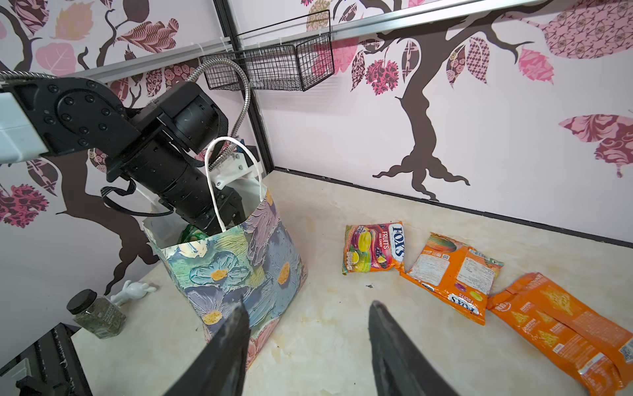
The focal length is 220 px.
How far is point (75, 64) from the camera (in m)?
0.475
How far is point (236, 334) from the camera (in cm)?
8.0
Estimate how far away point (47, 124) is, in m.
0.191
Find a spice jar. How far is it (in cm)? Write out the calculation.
Pixel: (100, 316)
Endpoints: (73, 297), (120, 331)
Span in pixels = sqrt((120 - 73)**2 + (331 - 297)**2) = 58 px
Actual span ~ 11.3 cm
Depth = focal length * actual span / span in pixels = 220 * 11.3 / 58 = 42.9 cm
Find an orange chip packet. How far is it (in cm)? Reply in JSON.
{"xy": [451, 270], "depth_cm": 41.5}
